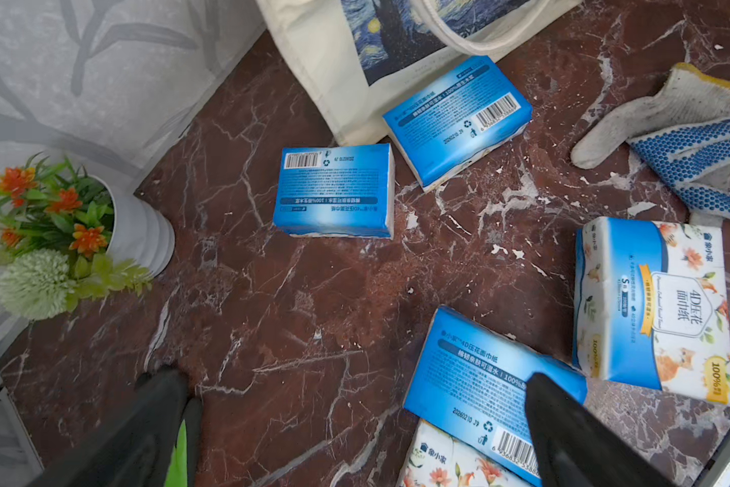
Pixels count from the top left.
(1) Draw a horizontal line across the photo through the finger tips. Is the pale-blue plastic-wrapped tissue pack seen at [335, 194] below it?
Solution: no
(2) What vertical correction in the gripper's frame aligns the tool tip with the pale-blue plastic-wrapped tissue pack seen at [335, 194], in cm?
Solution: down: 7.8 centimetres
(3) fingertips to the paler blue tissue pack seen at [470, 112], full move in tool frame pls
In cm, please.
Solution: right: 12.2 centimetres / up: 0.1 centimetres / forward: 29.8 centimetres
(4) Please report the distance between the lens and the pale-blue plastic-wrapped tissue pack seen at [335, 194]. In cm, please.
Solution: 37.4 centimetres
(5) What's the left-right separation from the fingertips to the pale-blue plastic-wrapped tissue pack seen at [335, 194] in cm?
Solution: left: 2.2 centimetres
